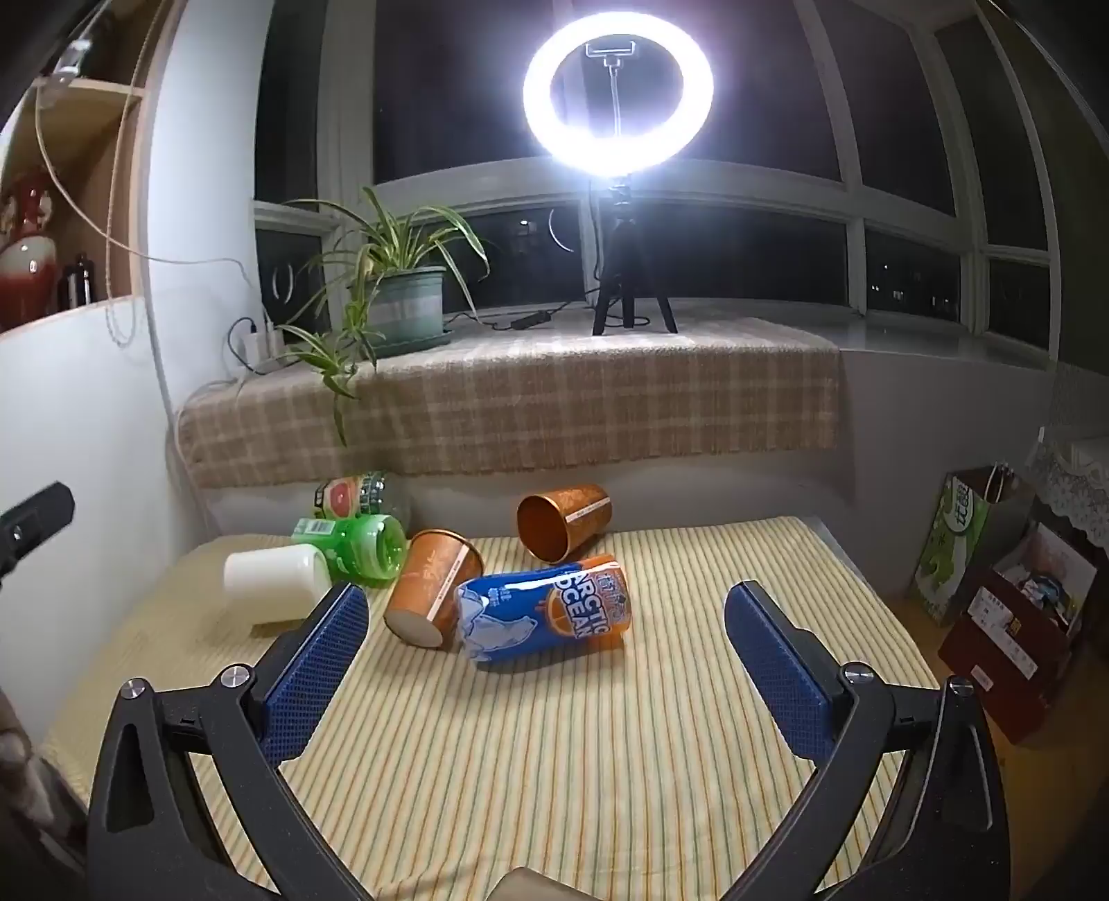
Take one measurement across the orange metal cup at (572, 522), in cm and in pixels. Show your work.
Actual size ≈ 9.9 cm
Edge pixels: (518, 534), (611, 515)
Size in the image = √((611 - 518)² + (534 - 515)²) = 95 px
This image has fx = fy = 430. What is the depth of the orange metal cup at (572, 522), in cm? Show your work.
Depth = focal length · actual size / size in the image = 430 · 9.9 / 95 = 44.8 cm
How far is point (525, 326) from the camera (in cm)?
65.7
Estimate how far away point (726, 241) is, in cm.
106.4
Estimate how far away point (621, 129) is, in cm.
41.8
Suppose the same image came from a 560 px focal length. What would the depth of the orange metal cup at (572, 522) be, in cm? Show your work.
Depth = focal length · actual size / size in the image = 560 · 9.9 / 95 = 58.4 cm
